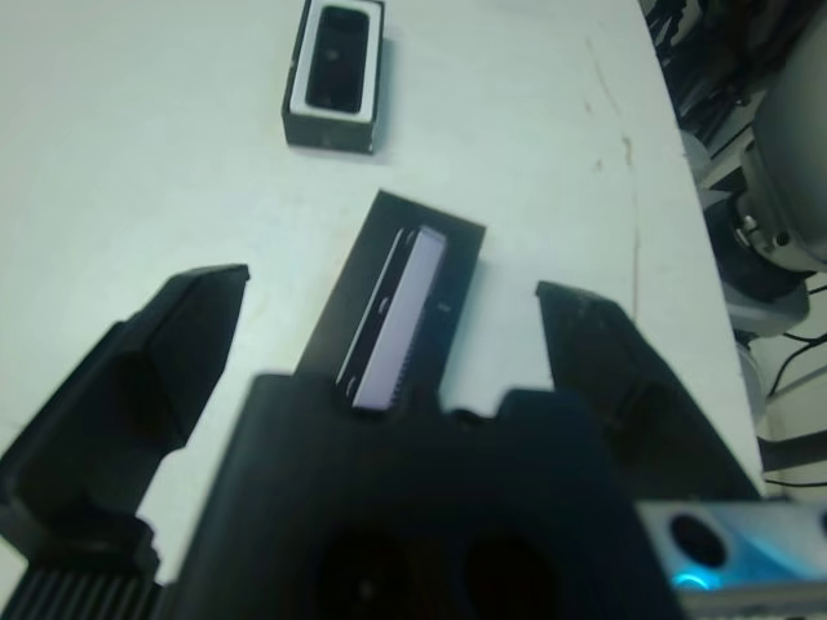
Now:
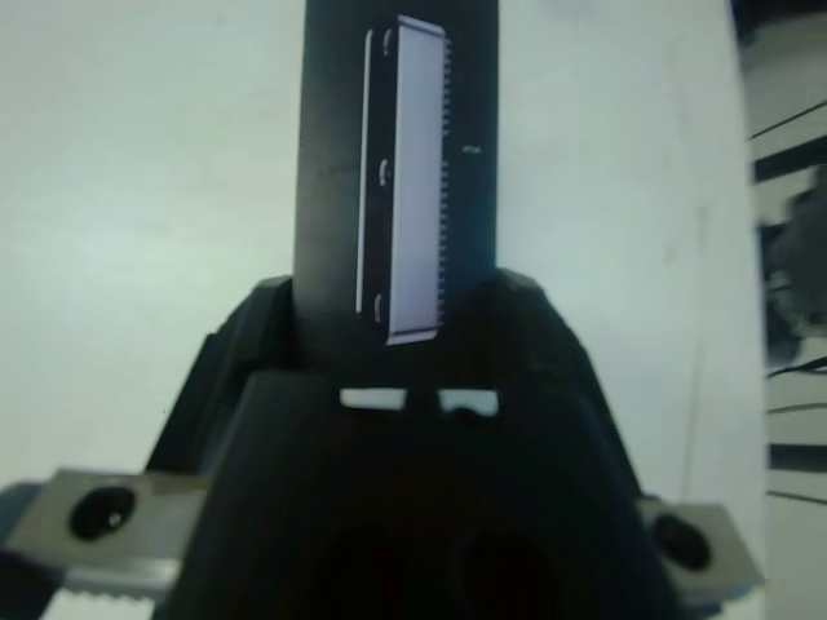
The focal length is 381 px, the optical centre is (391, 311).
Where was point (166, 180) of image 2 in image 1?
[199, 108]
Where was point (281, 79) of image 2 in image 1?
[288, 53]
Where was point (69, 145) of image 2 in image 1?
[139, 90]
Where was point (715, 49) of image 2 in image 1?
[641, 28]
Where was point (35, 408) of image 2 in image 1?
[78, 240]
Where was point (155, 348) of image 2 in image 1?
[173, 206]
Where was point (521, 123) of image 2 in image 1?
[470, 75]
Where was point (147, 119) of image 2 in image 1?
[194, 76]
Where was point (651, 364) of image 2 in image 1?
[597, 242]
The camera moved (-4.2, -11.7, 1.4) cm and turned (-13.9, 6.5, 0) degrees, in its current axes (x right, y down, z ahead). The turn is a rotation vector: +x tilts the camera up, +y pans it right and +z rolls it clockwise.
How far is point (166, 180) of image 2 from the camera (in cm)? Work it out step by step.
Same point in image 1: (199, 108)
Lens distortion: small
With the camera's turn undone = (199, 108) rotated by (13.9, -6.5, 0) degrees = (95, -55)
Disparity in y = -55 - 180 = -235 px
Pixels from centre = -55 - 311 = -366 px
Depth = (focal length · move down - pixels from centre · move ahead) / disparity = (381 · (-11.7) - (-366) · 1.4) / (-235) = (-4457.7 - (-512.4)) / (-235) = -3945.3 / (-235) = 16.8 cm
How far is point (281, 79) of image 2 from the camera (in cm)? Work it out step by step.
Same point in image 1: (288, 53)
Lens distortion: small
With the camera's turn undone = (288, 53) rotated by (13.9, -6.5, 0) degrees = (208, -130)
Disparity in y = -130 - 79 = -209 px
Pixels from centre = -130 - 311 = -441 px
Depth = (focal length · move down - pixels from centre · move ahead) / disparity = (381 · (-11.7) - (-441) · 1.4) / (-209) = (-4457.7 - (-617.4)) / (-209) = -3840.3 / (-209) = 18.4 cm
